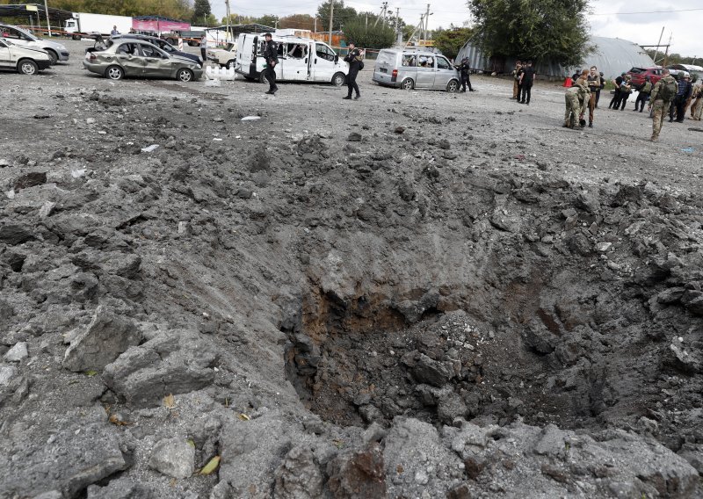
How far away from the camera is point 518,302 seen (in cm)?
687

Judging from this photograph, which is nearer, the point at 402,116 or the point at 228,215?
the point at 228,215

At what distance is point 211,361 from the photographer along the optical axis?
11.7 ft

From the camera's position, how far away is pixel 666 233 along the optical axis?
250 inches

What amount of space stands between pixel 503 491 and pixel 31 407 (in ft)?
9.32

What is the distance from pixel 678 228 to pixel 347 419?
5.03 m

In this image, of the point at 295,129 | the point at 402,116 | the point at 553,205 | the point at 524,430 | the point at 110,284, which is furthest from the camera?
the point at 402,116

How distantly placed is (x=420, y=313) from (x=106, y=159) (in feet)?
16.3

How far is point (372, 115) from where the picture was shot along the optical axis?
11805 millimetres

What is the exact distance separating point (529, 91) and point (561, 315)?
1280 centimetres

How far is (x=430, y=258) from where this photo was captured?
23.5 ft

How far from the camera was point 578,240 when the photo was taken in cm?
682

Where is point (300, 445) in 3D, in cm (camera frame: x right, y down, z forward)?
(-31, 117, 289)

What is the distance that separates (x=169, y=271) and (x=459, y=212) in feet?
14.9

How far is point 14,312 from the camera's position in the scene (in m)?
3.61

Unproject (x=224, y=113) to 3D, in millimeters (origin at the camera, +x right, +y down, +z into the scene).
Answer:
(-2736, -2925, 10453)

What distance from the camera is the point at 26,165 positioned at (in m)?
6.50

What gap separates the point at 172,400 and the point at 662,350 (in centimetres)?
453

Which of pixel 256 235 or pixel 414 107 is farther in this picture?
pixel 414 107

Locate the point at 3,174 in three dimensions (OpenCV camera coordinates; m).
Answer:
(-4.42, -0.96, 6.17)

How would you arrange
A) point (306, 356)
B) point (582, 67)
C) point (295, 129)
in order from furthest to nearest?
point (582, 67) → point (295, 129) → point (306, 356)

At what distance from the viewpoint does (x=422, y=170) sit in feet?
26.1
